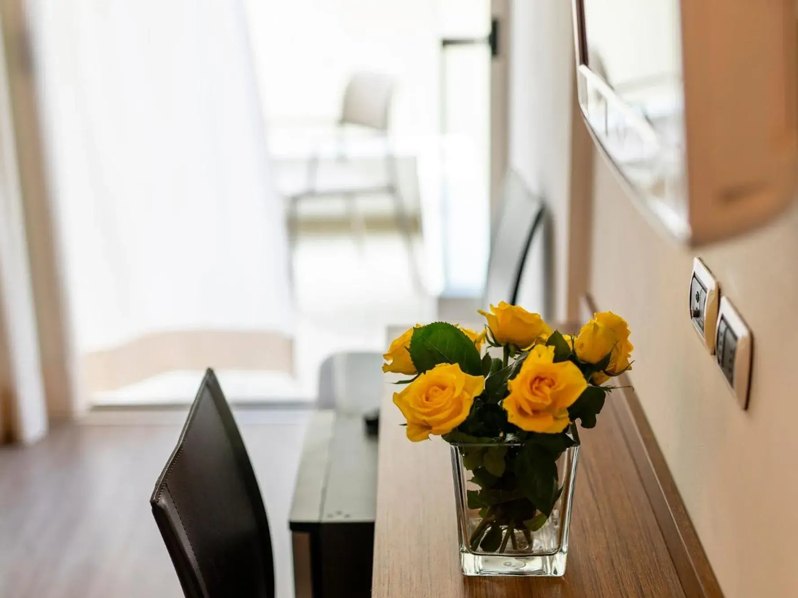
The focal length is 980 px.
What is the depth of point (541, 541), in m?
1.054
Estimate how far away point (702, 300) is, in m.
0.996
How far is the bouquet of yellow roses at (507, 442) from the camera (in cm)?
99.6
